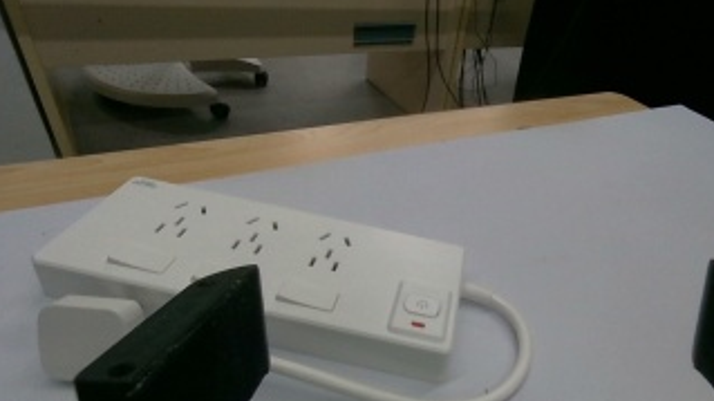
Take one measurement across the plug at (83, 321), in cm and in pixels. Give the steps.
Actual size ≈ 3.7 cm
Edges: (41, 357), (111, 298)
Size in pixels = √((111 − 41)² + (357 − 298)²) = 92 px
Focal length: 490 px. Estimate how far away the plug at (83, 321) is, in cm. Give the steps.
Distance = focal length × actual size / size in pixels = 490 × 3.7 / 92 = 19.7 cm
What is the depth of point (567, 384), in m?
0.263
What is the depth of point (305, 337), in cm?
24.2
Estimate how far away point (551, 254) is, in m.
0.351
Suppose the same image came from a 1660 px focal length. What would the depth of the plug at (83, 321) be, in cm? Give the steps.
Distance = focal length × actual size / size in pixels = 1660 × 3.7 / 92 = 66.8 cm
